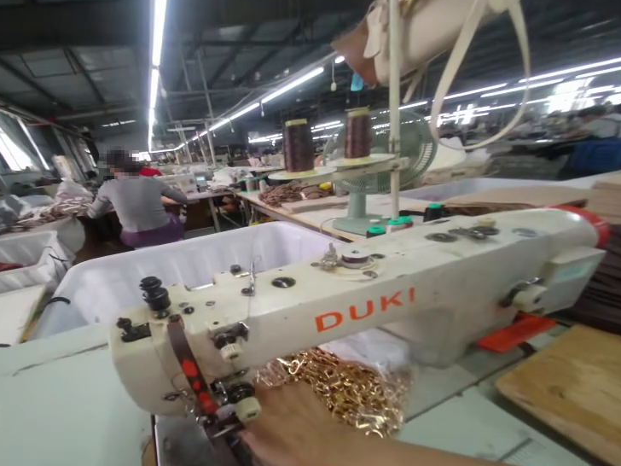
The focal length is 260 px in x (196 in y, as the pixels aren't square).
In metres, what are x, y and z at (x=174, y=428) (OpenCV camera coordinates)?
(-0.152, 0.299, 0.257)

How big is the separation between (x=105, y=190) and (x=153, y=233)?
45.1 centimetres

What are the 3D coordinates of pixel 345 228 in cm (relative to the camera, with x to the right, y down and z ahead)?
(12.3, -2.0, 108.5)

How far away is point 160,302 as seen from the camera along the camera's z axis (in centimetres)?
18.5

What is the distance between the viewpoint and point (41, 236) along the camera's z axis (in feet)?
3.98

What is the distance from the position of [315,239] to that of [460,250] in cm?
87.8

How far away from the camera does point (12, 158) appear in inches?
232.98

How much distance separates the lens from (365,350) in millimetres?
336

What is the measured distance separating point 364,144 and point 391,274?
401 mm

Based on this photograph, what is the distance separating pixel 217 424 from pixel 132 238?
1.71 metres

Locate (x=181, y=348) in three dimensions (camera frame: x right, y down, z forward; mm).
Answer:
(-72, 88, 132)

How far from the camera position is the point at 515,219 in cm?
40.1

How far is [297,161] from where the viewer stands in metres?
0.49

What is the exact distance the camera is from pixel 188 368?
13.3 cm

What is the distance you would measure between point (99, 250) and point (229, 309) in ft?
7.46

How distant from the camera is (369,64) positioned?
58.4cm

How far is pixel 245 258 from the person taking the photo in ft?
4.08
